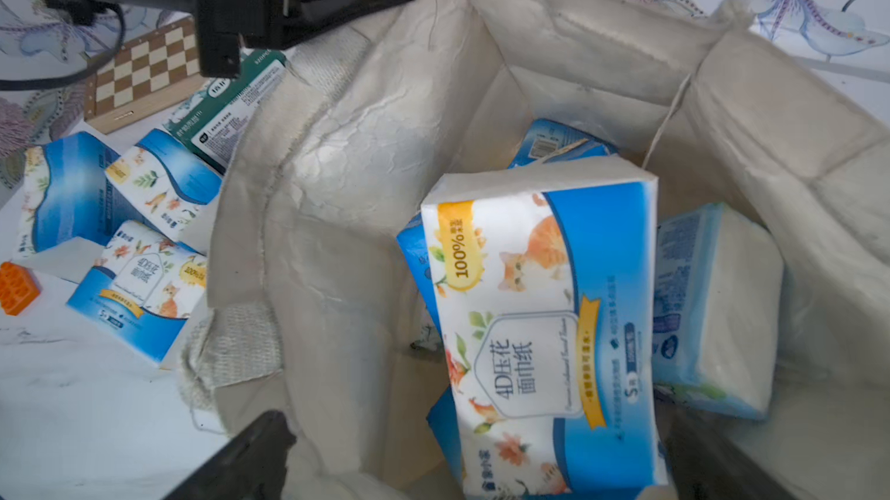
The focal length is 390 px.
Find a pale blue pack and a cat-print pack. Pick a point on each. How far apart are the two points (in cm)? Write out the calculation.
Pale blue pack: pixel (554, 143), depth ≈ 28.4 cm
Cat-print pack: pixel (542, 235), depth ≈ 14.8 cm
Difference in the image plane ≈ 6.3 cm
Depth difference = 28.4 - 14.8 = 13.6 cm
Straight-line distance = sqrt(difference in the image plane^2 + depth difference^2) = sqrt(6.3^2 + 13.6^2) = 15.0 cm
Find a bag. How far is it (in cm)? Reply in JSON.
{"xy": [873, 304], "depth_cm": 15.8}
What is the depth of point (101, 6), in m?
0.152
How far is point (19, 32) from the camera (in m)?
0.536
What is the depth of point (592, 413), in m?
0.164
